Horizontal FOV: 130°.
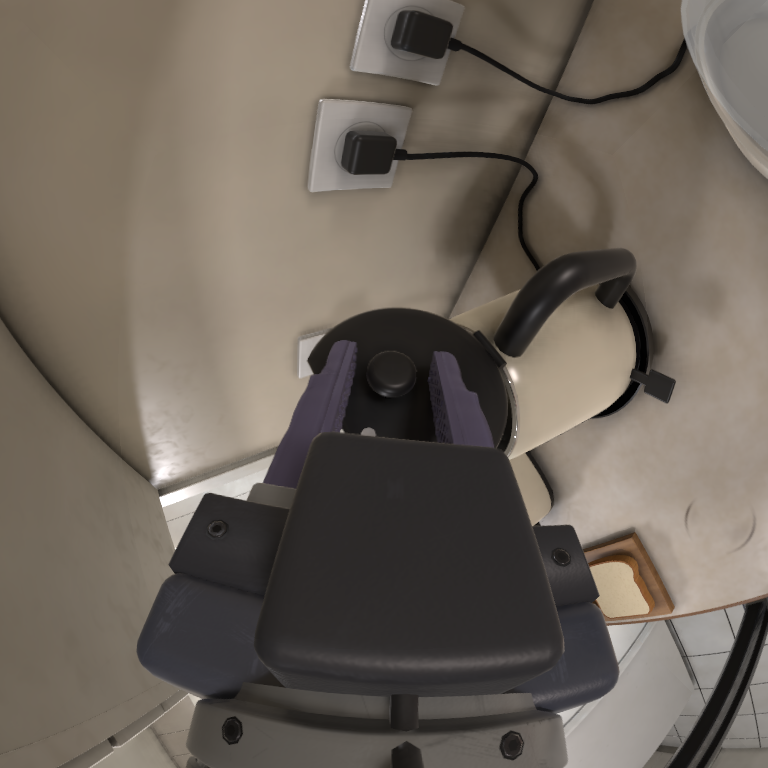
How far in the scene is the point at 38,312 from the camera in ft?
0.591

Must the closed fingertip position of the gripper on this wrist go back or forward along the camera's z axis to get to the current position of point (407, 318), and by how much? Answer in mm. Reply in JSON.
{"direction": "forward", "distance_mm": 37}

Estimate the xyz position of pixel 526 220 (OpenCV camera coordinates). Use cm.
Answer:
(17.6, -20.2, 36.0)

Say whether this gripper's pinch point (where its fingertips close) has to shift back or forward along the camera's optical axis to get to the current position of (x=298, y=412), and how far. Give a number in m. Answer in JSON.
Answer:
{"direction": "back", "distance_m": 0.061}

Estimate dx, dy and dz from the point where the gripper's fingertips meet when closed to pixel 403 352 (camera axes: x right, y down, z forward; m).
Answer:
(0.006, -0.006, 0.020)

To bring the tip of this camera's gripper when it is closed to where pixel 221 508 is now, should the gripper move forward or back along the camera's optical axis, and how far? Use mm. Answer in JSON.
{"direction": "back", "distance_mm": 109}

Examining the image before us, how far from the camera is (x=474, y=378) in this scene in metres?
0.185

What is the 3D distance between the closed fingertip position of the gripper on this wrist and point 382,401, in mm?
21

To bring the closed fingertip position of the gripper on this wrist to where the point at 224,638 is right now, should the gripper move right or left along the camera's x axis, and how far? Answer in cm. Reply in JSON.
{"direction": "left", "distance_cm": 2.8}

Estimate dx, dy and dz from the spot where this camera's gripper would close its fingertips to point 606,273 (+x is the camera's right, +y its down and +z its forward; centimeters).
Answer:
(14.0, -6.1, 1.1)

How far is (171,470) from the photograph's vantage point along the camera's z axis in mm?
502

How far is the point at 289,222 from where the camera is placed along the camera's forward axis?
0.276m

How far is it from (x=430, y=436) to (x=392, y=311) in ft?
0.283

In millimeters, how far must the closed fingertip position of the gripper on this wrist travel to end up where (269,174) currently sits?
194

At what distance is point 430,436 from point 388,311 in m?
0.087

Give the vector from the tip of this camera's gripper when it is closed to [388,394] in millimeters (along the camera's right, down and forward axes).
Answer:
(-3, 16, -12)

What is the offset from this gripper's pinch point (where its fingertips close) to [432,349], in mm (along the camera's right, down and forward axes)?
(23, -8, 23)

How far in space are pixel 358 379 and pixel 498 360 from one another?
0.285 ft

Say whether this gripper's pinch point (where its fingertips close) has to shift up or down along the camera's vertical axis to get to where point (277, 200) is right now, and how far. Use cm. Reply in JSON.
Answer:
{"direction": "up", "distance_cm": 14.6}

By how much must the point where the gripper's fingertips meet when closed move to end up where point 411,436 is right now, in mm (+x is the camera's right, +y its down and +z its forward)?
(9, 37, -5)
